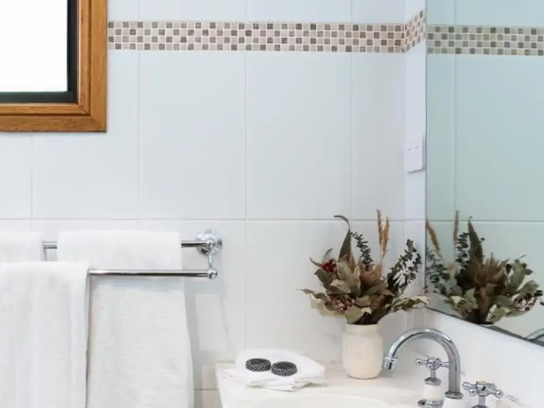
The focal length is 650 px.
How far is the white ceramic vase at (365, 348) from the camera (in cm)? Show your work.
Endpoints: (361, 324), (361, 379)
True size ≈ 11.9 cm
Size in the image = 379 − 324 = 55 px
Depth = focal length × true size ÷ size in the image = 650 × 11.9 ÷ 55 = 140.6 cm
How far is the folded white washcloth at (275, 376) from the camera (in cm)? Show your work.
Endpoints: (224, 371), (325, 382)
True size ≈ 20.9 cm
Size in the image = √((325 − 224)² + (382 − 371)²) = 102 px
Depth = focal length × true size ÷ size in the image = 650 × 20.9 ÷ 102 = 133.2 cm
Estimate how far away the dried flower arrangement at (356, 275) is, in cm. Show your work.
Endpoints: (312, 264), (422, 264)
True size ≈ 23.7 cm
Size in the image = 422 − 312 = 110 px
Depth = focal length × true size ÷ size in the image = 650 × 23.7 ÷ 110 = 140.0 cm
